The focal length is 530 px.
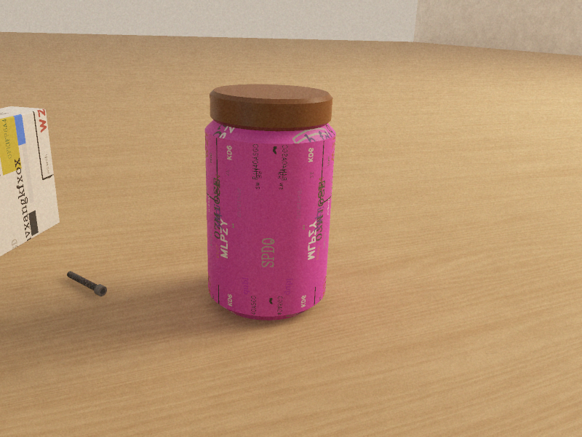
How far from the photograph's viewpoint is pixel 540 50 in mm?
3927

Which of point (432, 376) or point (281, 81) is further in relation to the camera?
point (281, 81)

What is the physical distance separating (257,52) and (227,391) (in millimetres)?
2529

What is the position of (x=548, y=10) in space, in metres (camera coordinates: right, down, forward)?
(1.864, -1.501, 3.828)

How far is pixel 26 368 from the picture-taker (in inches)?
9.52

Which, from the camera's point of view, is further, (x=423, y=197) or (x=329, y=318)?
(x=423, y=197)

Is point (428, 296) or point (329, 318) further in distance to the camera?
point (428, 296)

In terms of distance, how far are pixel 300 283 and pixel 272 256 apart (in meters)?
0.023

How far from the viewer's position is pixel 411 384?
0.789ft

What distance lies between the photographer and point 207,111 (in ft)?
3.035

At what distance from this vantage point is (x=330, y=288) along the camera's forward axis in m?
0.325

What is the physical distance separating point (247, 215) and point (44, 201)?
20.4 centimetres

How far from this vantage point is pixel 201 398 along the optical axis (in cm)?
22.7

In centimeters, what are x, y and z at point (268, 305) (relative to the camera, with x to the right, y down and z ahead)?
(-1.2, 4.6, 27.8)

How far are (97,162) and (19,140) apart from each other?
0.740ft

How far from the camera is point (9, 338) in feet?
0.864

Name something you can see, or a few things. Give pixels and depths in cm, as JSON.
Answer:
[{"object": "bolt", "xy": [89, 284], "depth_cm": 31.0}]

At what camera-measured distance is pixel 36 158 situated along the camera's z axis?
1.229 feet
